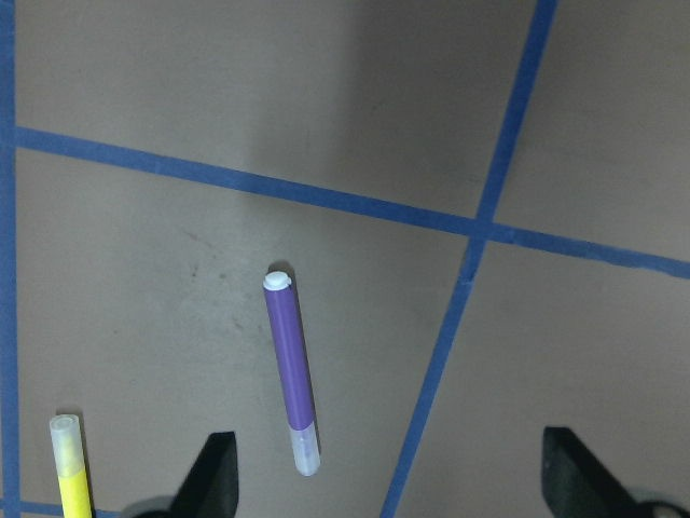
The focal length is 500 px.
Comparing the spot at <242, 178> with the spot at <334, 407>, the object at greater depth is the spot at <334, 407>.
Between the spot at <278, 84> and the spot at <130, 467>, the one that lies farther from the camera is the spot at <130, 467>.
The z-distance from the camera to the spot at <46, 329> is 27 cm.
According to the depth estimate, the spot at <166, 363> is 29 cm from the camera.
